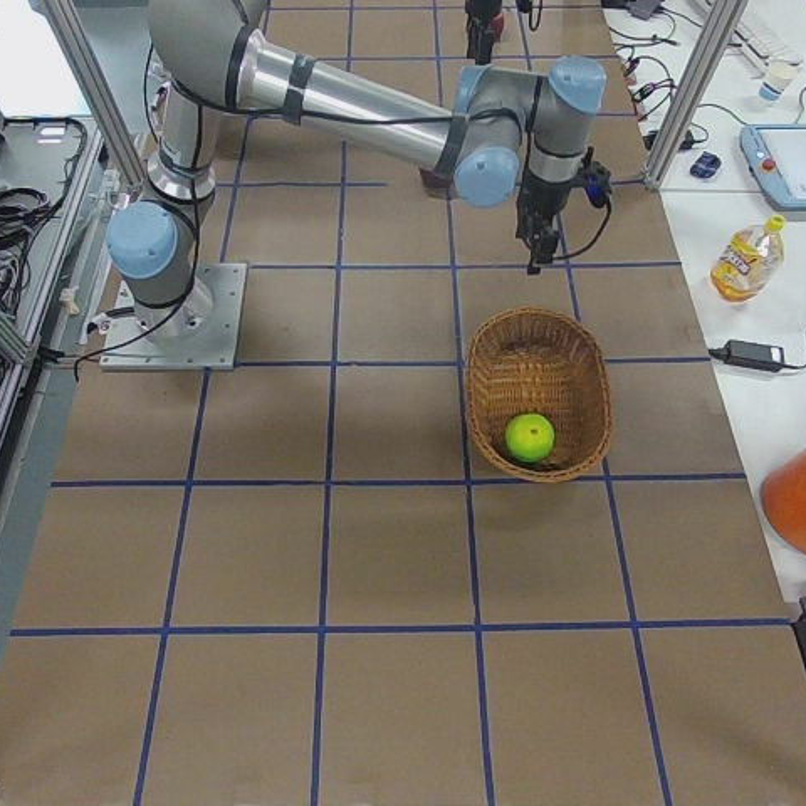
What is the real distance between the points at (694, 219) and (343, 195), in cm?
82.6
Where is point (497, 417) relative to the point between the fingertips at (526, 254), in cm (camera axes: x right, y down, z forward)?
-4.4, 28.3, 3.2
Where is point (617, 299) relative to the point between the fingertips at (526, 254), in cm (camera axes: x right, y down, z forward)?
22.3, 5.1, 18.2
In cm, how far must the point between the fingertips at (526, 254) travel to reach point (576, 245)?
30.4
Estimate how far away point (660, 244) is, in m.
1.324
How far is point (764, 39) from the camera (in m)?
1.765
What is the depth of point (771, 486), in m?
1.097
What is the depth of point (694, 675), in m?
0.908
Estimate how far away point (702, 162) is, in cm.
153.7
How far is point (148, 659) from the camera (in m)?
0.926
